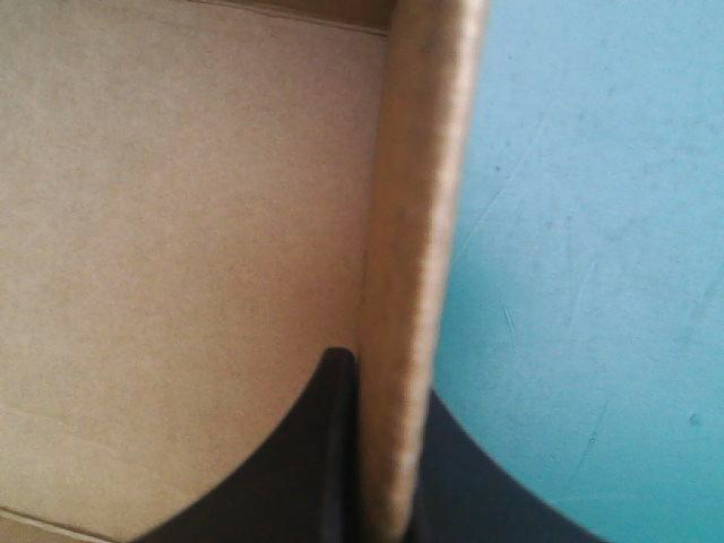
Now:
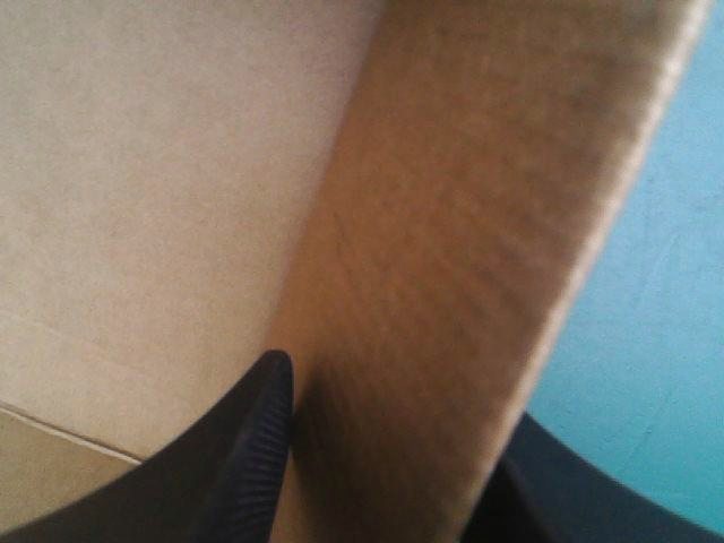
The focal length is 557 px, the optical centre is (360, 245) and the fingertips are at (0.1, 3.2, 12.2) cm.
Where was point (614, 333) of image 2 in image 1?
[553, 351]
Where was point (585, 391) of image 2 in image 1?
[533, 405]
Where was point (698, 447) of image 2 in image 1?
[640, 449]
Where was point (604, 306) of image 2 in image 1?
[541, 327]
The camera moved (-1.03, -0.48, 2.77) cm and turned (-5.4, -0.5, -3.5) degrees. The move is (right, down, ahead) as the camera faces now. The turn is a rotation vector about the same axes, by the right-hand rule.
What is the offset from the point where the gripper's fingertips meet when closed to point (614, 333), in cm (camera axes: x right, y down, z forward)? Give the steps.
Match in image 1: (553, 351)
Lens distortion: small
Corrected for the turn = (553, 351) rotated by (5.4, 0.5, 3.5) degrees = (550, 309)
Disparity in x = 550 − 614 = -64 px
Pixels from centre = 550 − 360 = 190 px
Depth = (focal length × move right − pixels from centre × move ahead) ÷ disparity = (557 × (-1.03) − 190 × 2.77) ÷ (-64) = (-573.71 − 526.3) ÷ (-64) = -1100.01 ÷ (-64) = 17.2 cm
Right of the camera = (x − centre x) × depth ÷ focal length = (614 − 360) × 17.2 ÷ 557 = 7.8 cm
Down from the camera = (y − centre y) × depth ÷ focal length = (333 − 245) × 17.2 ÷ 557 = 2.7 cm
From the fingertips = (right, down, depth) − fingertips = (7.8, 2.7, 17.2) − (0.1, 3.2, 12.2) = (7.7, -0.5, 5.0) cm
Would the fingertips close on that exact spot? no
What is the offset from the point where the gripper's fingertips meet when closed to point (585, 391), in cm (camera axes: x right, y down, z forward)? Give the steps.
Match in image 1: (533, 405)
Lens distortion: small
Corrected for the turn = (533, 405) rotated by (5.4, 0.5, 3.5) degrees = (526, 360)
Disparity in x = 526 − 585 = -59 px
Pixels from centre = 526 − 360 = 166 px
Depth = (focal length × move right − pixels from centre × move ahead) ÷ disparity = (557 × (-1.03) − 166 × 2.77) ÷ (-59) = (-573.71 − 459.82) ÷ (-59) = -1033.53 ÷ (-59) = 17.5 cm
Right of the camera = (x − centre x) × depth ÷ focal length = (585 − 360) × 17.5 ÷ 557 = 7.1 cm
Down from the camera = (y − centre y) × depth ÷ focal length = (391 − 245) × 17.5 ÷ 557 = 4.6 cm
From the fingertips = (right, down, depth) − fingertips = (7.1, 4.6, 17.5) − (0.1, 3.2, 12.2) = (7.0, 1.4, 5.3) cm
Would the fingertips close on that exact spot? no
